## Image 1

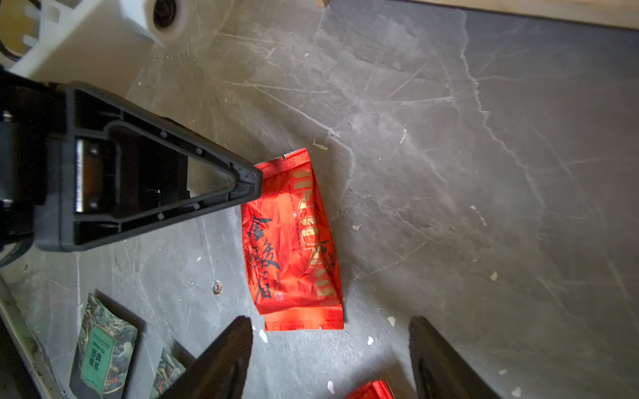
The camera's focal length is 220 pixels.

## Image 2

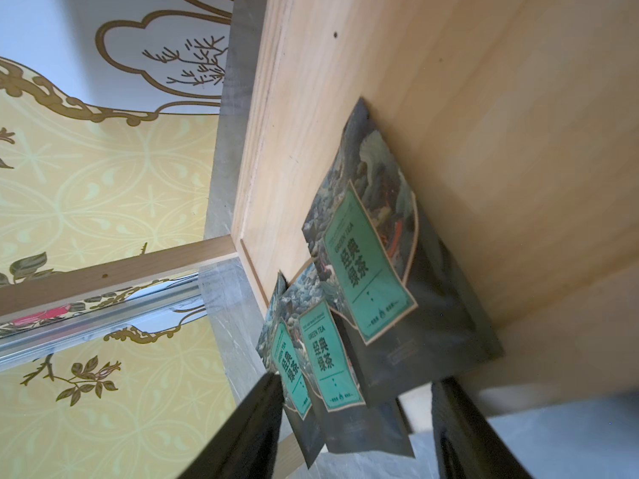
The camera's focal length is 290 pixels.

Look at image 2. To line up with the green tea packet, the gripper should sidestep right.
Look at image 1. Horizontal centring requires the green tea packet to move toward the right.
